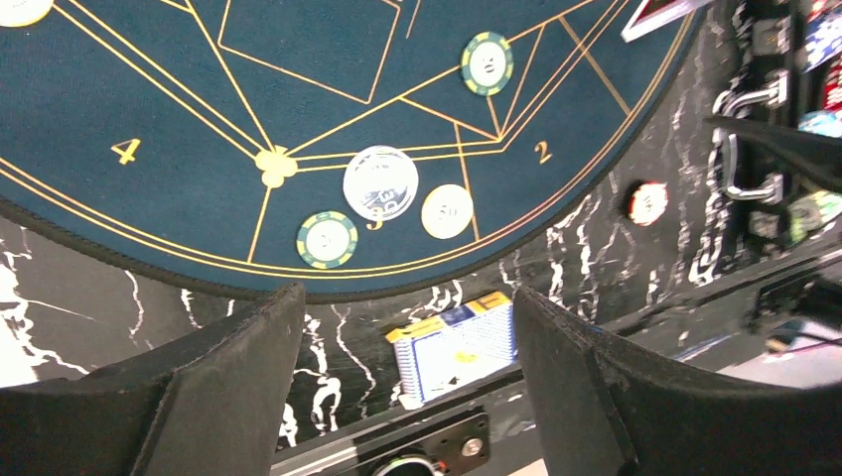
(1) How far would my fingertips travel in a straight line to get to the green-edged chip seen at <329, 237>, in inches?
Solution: 5.8 in
